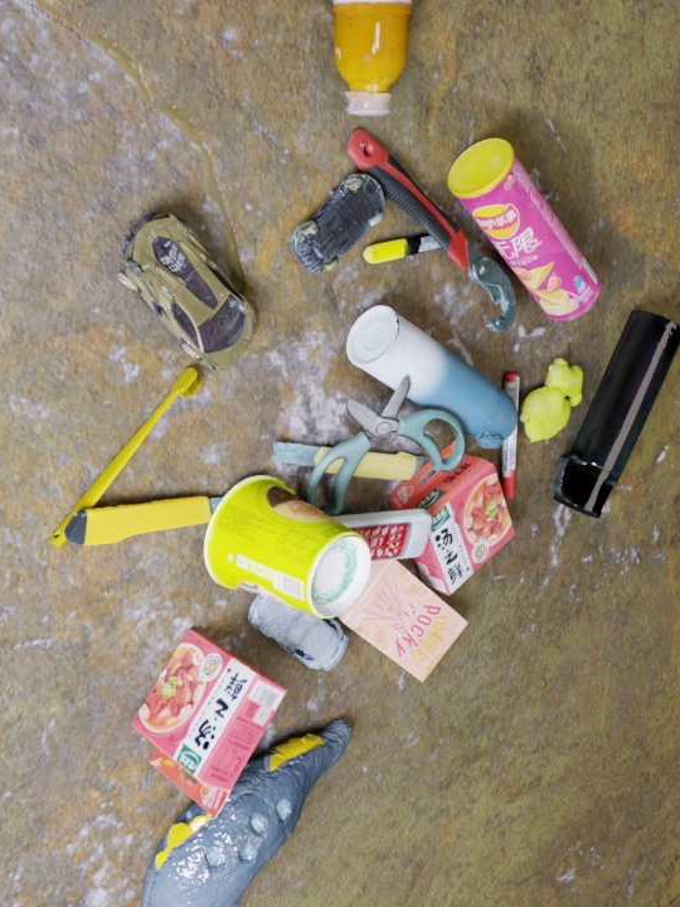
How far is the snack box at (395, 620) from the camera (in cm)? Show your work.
Opposite edges: (370, 568), (460, 635)
Actual size across the view: about 11.9 cm
Size in the image = sqrt((460 - 370)^2 + (635 - 568)^2) = 112 px
Focal length: about 1160 px
Depth = focal length * actual size / size in the image = 1160 * 11.9 / 112 = 123.2 cm
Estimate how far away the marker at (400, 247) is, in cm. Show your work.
Opposite edges: (362, 257), (436, 240)
Actual size across the view: about 7.3 cm
Size in the image = sqrt((436 - 362)^2 + (257 - 240)^2) = 76 px
Depth = focal length * actual size / size in the image = 1160 * 7.3 / 76 = 111.4 cm
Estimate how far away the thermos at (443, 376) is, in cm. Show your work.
Opposite edges: (352, 324), (513, 430)
Actual size across the view: about 19.3 cm
Size in the image = sqrt((513 - 352)^2 + (430 - 324)^2) = 193 px
Depth = focal length * actual size / size in the image = 1160 * 19.3 / 193 = 116.0 cm
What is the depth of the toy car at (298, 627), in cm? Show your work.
Opposite edges: (247, 617), (346, 650)
Actual size across the view: about 10.2 cm
Size in the image = sqrt((346 - 247)^2 + (650 - 617)^2) = 104 px
Depth = focal length * actual size / size in the image = 1160 * 10.2 / 104 = 113.8 cm
